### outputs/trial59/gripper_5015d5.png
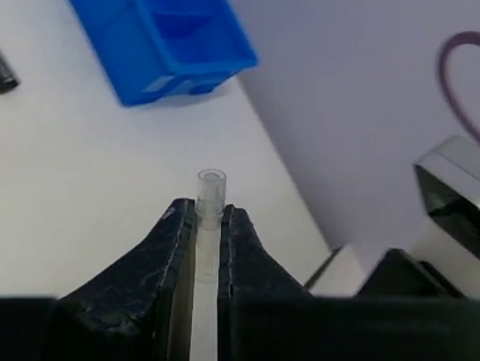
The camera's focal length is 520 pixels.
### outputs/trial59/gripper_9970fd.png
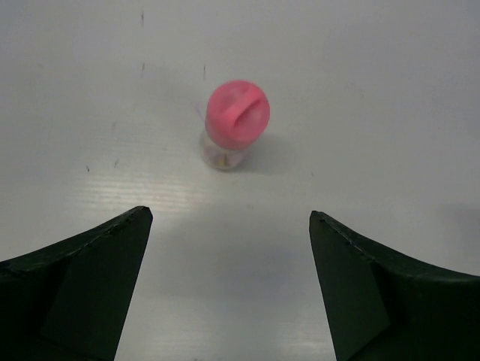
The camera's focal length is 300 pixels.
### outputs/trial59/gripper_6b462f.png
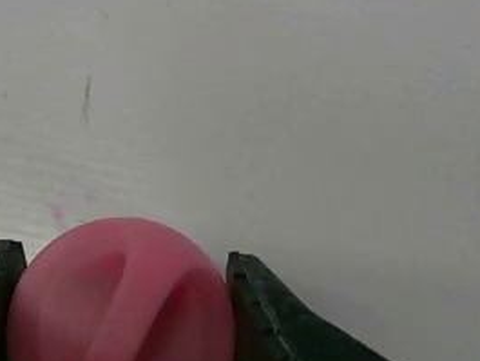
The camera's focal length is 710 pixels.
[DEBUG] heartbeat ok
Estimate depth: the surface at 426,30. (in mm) 280 mm
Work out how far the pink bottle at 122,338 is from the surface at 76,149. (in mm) 147 mm
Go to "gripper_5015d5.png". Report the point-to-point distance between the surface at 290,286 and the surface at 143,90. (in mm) 475 mm
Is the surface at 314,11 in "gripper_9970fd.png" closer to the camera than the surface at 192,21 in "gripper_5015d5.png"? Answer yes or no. yes
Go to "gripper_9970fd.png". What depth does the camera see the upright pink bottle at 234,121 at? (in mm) 181 mm
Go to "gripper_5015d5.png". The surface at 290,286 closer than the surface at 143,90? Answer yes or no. yes
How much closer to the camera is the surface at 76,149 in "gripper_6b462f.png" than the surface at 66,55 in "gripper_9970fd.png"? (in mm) 47 mm
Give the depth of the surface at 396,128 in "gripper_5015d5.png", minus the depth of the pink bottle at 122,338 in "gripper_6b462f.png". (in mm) 626 mm
